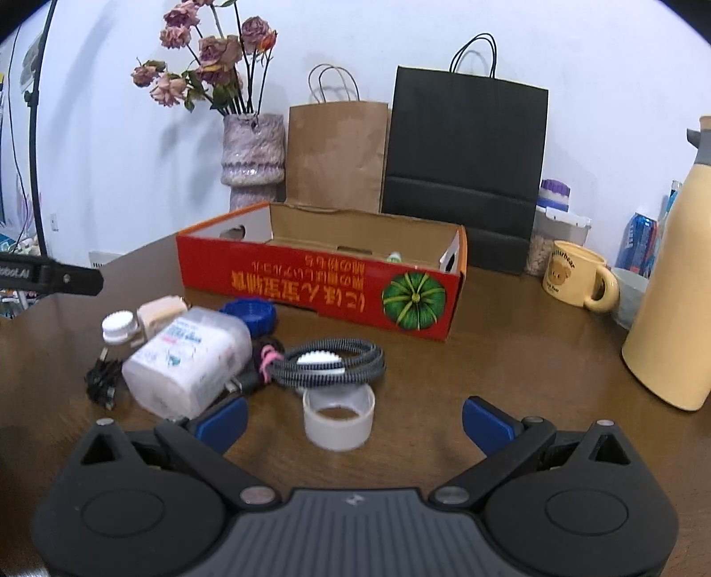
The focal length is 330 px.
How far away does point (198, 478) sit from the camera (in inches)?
2.44

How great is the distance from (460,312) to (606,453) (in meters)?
0.312

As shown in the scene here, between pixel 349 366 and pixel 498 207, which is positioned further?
pixel 498 207

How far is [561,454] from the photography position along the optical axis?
3.02 inches

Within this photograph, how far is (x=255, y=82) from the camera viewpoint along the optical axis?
57.4cm

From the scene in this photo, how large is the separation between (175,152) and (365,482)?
0.914 metres

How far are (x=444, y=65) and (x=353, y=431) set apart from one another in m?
0.640

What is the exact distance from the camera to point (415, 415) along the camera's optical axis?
0.224 meters

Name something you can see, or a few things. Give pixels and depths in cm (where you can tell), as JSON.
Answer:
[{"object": "red cardboard box", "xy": [329, 284], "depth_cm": 31.6}, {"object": "black paper bag", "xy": [465, 164], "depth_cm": 46.2}, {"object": "coiled braided cable", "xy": [331, 362]}, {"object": "blue lid", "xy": [250, 313]}, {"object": "yellow mug", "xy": [576, 278], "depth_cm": 40.4}, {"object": "clear tape ring", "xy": [339, 415]}]

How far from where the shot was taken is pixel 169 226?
2.710 feet

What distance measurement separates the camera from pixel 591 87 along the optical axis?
15.41 inches

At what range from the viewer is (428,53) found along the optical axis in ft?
1.531

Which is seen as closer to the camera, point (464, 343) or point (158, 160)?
point (464, 343)

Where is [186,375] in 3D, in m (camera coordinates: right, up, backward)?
(-0.105, -0.034, -0.183)

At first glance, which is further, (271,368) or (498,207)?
(498,207)

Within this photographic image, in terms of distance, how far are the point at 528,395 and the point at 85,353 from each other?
0.414 meters

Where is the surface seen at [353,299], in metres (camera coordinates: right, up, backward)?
(-0.003, 0.020, -0.316)

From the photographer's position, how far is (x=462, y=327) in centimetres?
33.9
